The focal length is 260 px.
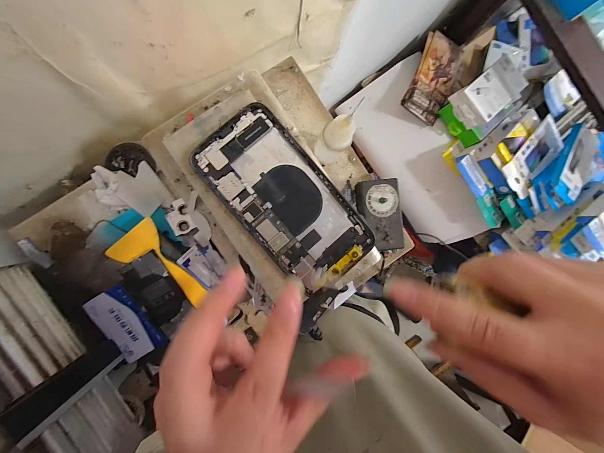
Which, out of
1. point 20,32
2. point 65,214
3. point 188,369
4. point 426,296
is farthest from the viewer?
point 65,214

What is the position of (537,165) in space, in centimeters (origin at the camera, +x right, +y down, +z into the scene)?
(64.8, -16.9, 70.4)

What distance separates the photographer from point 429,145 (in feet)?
2.625

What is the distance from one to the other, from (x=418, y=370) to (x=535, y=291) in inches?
8.11

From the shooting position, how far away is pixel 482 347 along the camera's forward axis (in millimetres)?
130

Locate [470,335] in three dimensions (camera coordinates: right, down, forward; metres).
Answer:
(0.087, 0.056, 0.132)

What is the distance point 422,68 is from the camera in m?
0.725

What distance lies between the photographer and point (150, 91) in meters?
0.333

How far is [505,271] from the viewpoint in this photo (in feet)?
0.469

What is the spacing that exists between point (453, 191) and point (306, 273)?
81.7 cm

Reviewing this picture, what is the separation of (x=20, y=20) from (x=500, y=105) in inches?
35.54

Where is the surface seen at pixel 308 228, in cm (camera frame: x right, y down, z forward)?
(0.5, 0.2, 20.8)

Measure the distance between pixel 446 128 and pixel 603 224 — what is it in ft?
1.440

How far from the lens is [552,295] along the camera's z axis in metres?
0.127

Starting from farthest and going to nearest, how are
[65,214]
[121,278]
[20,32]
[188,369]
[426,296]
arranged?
[65,214]
[121,278]
[20,32]
[426,296]
[188,369]

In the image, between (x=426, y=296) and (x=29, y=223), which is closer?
(x=426, y=296)

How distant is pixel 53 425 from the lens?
197 mm

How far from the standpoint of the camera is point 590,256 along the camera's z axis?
66.5 centimetres

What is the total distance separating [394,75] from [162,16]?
2.374 feet

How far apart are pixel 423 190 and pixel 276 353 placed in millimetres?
814

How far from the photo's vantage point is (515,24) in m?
0.850

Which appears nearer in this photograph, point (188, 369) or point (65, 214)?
point (188, 369)

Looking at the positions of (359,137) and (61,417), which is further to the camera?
(359,137)
